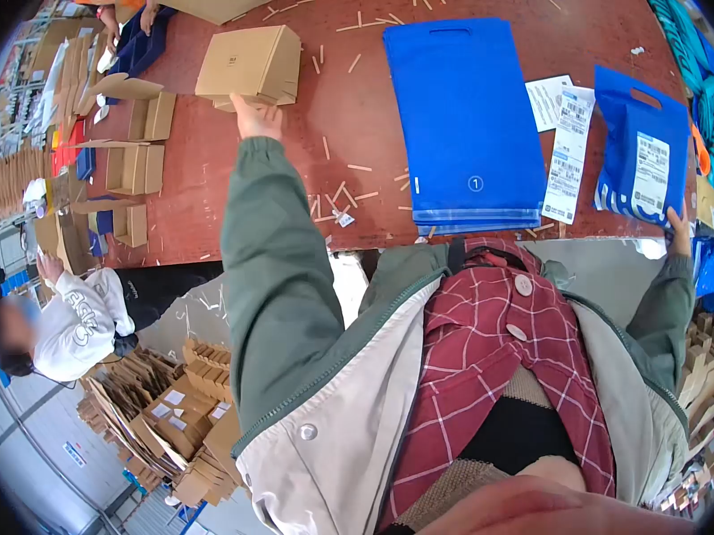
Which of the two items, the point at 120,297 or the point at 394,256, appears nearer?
the point at 394,256

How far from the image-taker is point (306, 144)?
0.53m

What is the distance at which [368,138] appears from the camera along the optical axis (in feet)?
1.61

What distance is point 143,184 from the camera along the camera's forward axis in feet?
2.08

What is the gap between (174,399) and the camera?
214.1 cm

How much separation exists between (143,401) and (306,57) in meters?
3.48

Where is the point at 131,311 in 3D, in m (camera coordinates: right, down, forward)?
(-0.886, 0.173, 0.792)

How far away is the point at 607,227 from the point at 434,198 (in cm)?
40.4

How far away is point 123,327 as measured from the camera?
2.520 ft

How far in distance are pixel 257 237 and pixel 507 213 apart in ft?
1.44

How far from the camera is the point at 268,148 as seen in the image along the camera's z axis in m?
0.35

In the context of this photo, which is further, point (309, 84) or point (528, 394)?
point (309, 84)

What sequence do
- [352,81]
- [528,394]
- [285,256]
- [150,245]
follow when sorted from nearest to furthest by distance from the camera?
[528,394], [285,256], [352,81], [150,245]

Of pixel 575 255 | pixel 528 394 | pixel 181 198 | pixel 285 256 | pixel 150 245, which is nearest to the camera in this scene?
pixel 528 394

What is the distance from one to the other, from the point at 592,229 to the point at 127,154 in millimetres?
1321

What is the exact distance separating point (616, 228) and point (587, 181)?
133 mm

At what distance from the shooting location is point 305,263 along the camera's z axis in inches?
12.58

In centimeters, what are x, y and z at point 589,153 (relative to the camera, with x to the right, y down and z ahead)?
(46.7, -22.9, 36.4)

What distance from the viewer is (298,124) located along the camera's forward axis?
519 mm

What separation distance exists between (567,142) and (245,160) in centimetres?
57.6

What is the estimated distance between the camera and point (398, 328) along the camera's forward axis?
0.20 metres

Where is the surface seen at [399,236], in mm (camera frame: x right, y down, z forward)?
(84, -62, 537)
